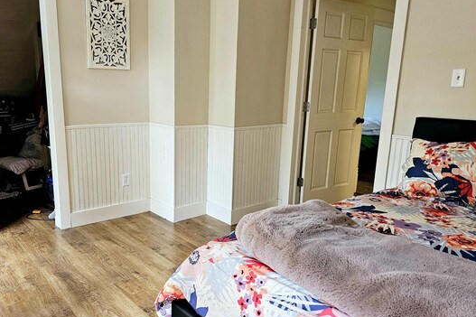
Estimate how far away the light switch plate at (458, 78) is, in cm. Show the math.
Opposite edges: (458, 68), (458, 87)
Real size ≈ 12.3 cm
Size in the image = 87 - 68 = 19 px
Focal length ≈ 380 px
Distance = focal length · real size / size in the image = 380 · 12.3 / 19 = 246.0 cm
